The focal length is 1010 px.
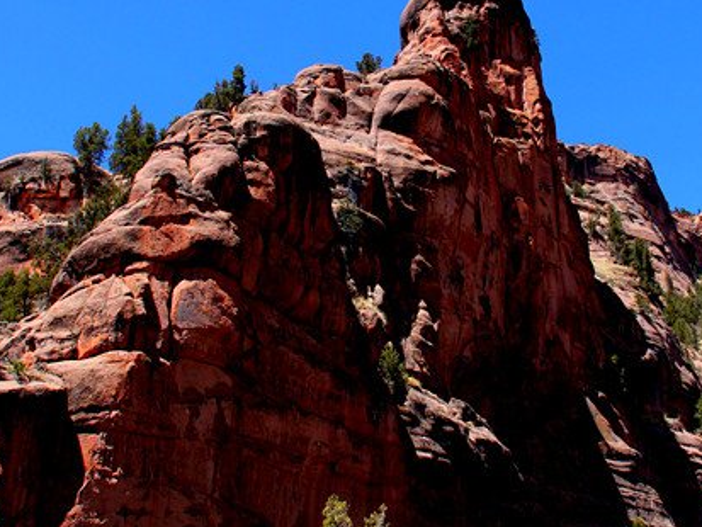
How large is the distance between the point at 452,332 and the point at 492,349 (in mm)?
5253

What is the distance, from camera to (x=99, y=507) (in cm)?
3450

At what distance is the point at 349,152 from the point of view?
59.8 metres

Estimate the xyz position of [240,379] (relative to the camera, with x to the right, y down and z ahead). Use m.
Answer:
(-4.41, 4.65, 40.46)

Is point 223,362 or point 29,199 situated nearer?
point 223,362

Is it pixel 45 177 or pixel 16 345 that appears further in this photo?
pixel 45 177

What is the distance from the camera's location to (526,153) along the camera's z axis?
75.3m

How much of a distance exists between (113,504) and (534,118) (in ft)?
175

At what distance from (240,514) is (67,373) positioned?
335 inches

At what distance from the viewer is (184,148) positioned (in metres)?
45.1

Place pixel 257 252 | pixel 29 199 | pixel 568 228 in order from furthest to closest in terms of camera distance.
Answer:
1. pixel 568 228
2. pixel 29 199
3. pixel 257 252

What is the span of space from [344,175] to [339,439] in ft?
58.4

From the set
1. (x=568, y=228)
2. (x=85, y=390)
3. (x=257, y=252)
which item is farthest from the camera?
(x=568, y=228)

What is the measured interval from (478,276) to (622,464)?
56.4 ft

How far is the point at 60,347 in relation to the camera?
38.4m

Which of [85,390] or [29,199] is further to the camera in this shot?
[29,199]

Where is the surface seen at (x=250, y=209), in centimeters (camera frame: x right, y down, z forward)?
(-440, -236, 4432)

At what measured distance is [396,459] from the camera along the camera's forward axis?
4779 cm

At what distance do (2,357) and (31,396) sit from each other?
4.21 m

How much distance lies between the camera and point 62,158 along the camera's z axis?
66.3 metres

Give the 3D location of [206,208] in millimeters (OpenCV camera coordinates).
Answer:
(-5982, -2296, 41826)

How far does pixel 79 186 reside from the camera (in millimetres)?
65007

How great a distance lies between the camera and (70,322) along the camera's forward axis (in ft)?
127
